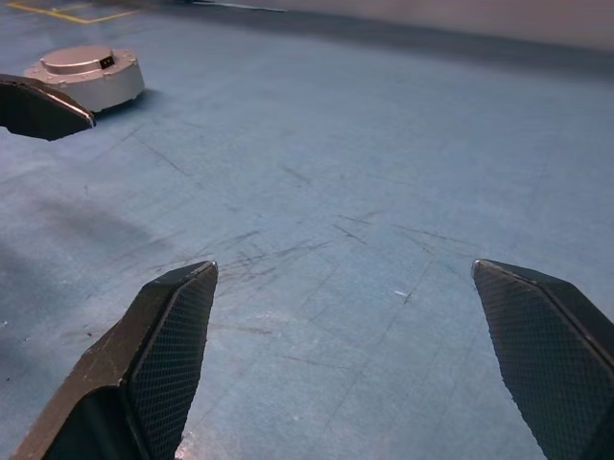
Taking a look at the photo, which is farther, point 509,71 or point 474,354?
point 509,71

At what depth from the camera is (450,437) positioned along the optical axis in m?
0.131

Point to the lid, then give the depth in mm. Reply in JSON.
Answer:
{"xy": [84, 60], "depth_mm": 315}

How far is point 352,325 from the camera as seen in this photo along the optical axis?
0.545 ft

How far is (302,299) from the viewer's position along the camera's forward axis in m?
0.177

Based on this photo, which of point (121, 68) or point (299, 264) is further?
point (121, 68)

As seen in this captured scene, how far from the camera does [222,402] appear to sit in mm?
142

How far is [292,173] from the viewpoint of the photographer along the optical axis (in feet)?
0.843

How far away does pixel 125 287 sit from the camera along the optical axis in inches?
7.29

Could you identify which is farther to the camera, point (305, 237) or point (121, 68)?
point (121, 68)

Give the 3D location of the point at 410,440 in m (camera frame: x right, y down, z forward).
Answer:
(0.037, 0.072, 0.130)

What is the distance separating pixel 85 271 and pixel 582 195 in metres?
0.290

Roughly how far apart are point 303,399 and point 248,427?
0.022 metres

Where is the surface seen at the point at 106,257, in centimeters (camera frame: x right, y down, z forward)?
(-10.5, 1.4, 20.2)

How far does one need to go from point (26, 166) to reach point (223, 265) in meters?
0.193

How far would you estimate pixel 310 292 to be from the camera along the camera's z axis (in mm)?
180

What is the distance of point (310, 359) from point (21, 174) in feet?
0.823

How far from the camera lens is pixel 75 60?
316mm
